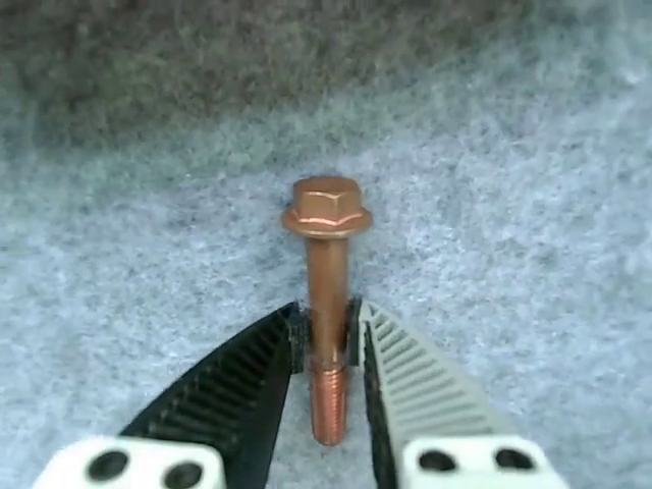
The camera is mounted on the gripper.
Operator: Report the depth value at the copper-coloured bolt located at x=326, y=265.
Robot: 10.1 centimetres
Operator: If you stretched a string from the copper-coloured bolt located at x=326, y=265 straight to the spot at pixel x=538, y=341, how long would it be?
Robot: 5.9 centimetres
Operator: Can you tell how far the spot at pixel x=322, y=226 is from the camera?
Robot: 9.4 centimetres
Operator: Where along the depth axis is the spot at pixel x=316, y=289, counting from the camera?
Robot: 10.5 centimetres
